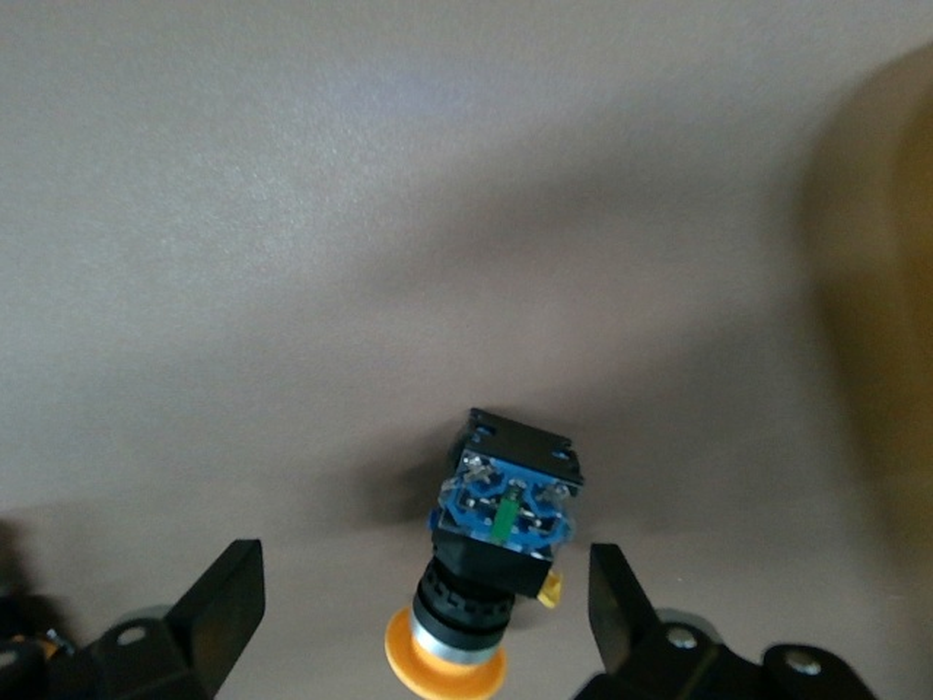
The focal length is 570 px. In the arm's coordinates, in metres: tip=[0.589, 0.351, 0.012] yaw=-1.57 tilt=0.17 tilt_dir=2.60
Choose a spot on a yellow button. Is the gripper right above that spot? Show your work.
Yellow button: pixel (499, 549)
Spot straight below the gripper: (432, 557)
Offset right in the image ≈ 0.019 m
Offset up in the image ≈ 0.010 m
Image right, in the arm's axes = (cos(yaw), sin(yaw)) = (cos(-1.57), sin(-1.57)) = (0.001, -1.000)
Image up, in the arm's axes = (-sin(yaw), cos(yaw)) = (1.000, 0.001)
Move = offset right × image right + offset up × image up = 0.019 × (0.001, -1.000) + 0.010 × (1.000, 0.001) = (0.010, -0.019) m
New position = tip + move = (0.589, 0.351) + (0.010, -0.019) = (0.599, 0.332) m
Length of the move = √(0.010² + (-0.019)²) = 0.021 m
Lined up (within 0.02 m)? 0.021 ≥ 0.02, so no
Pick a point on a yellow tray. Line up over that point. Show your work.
Yellow tray: pixel (889, 292)
Spot straight below the gripper: (432, 557)
Offset right in the image ≈ 0.124 m
Offset up in the image ≈ 0.075 m
Image right, in the arm's axes = (cos(yaw), sin(yaw)) = (cos(-1.57), sin(-1.57)) = (0.001, -1.000)
Image up, in the arm's axes = (-sin(yaw), cos(yaw)) = (1.000, 0.001)
Move = offset right × image right + offset up × image up = 0.124 × (0.001, -1.000) + 0.075 × (1.000, 0.001) = (0.075, -0.124) m
New position = tip + move = (0.589, 0.351) + (0.075, -0.124) = (0.664, 0.227) m
Length of the move = √(0.075² + (-0.124)²) = 0.145 m
Lined up before moving (within 0.02 m)? 0.145 ≥ 0.02, so no
